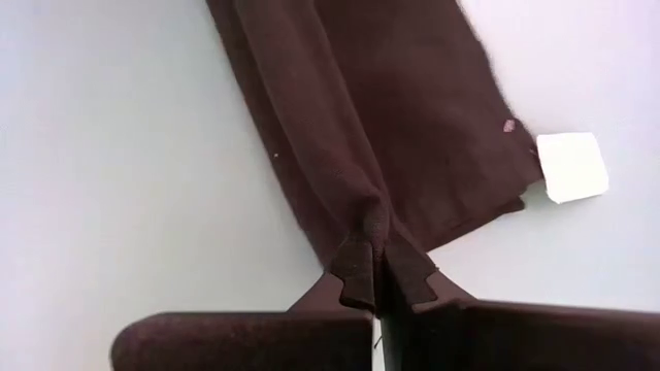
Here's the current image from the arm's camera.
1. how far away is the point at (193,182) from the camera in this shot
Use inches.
approximately 6.3 inches
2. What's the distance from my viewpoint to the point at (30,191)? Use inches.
approximately 6.1 inches
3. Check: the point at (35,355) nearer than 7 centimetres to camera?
no
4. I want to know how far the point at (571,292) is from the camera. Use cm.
approximately 15.8 centimetres
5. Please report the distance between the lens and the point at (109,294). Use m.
approximately 0.149 metres
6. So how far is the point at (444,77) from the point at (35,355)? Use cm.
approximately 22.7 centimetres
